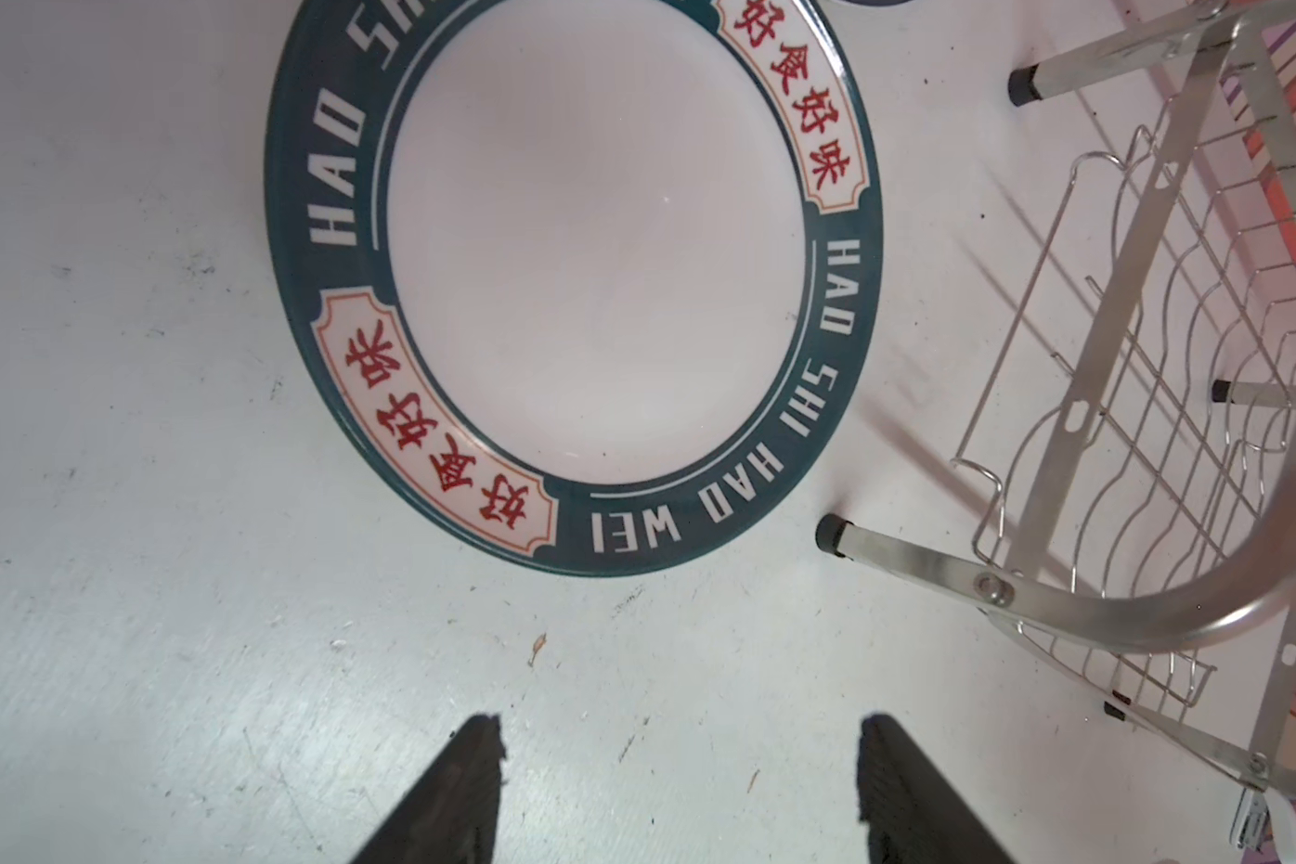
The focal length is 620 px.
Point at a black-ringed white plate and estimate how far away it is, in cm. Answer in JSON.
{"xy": [577, 219], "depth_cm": 19.9}
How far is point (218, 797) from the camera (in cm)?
17.0
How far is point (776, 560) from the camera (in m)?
0.263
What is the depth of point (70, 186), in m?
0.143
